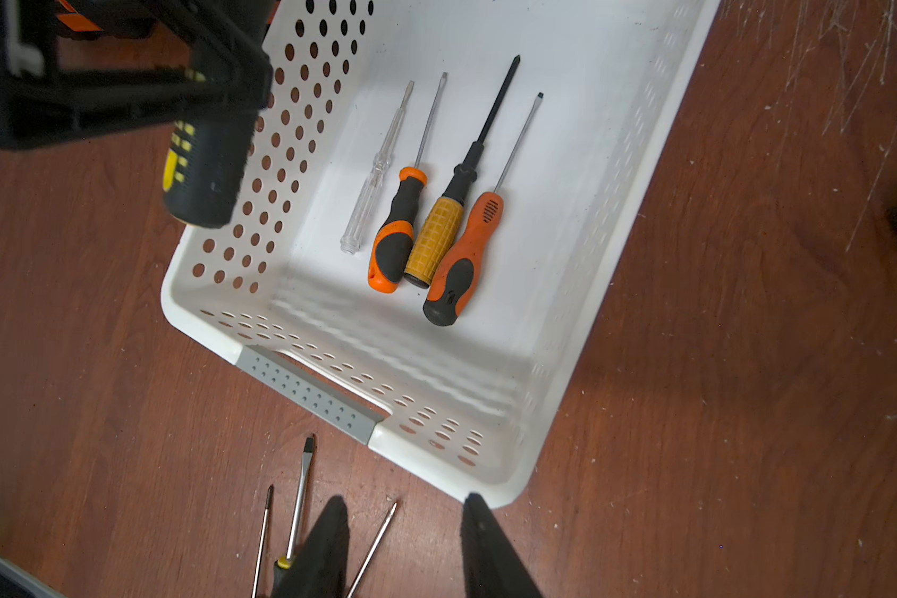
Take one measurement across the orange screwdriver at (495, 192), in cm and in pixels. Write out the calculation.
True span ≈ 16.2 cm
Endpoints: (435, 324), (542, 93)
Span in the image = √((542 - 435)² + (324 - 93)²) = 255 px
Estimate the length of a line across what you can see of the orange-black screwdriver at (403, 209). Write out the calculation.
True span ≈ 15.5 cm
Endpoints: (378, 290), (447, 76)
Span in the image = √((447 - 378)² + (290 - 76)²) = 225 px
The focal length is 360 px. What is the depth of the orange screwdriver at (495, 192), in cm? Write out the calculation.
Depth = focal length × true span / span in the image = 360 × 16.2 / 255 = 22.9 cm
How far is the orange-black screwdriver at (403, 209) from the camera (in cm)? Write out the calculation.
Depth = focal length × true span / span in the image = 360 × 15.5 / 225 = 24.8 cm
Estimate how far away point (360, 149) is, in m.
0.270
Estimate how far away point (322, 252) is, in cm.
26.7
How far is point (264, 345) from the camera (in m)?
0.196
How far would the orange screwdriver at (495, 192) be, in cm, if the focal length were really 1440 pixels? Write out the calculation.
Depth = focal length × true span / span in the image = 1440 × 16.2 / 255 = 91.5 cm
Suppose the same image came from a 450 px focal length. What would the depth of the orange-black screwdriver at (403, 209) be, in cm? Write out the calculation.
Depth = focal length × true span / span in the image = 450 × 15.5 / 225 = 31.0 cm
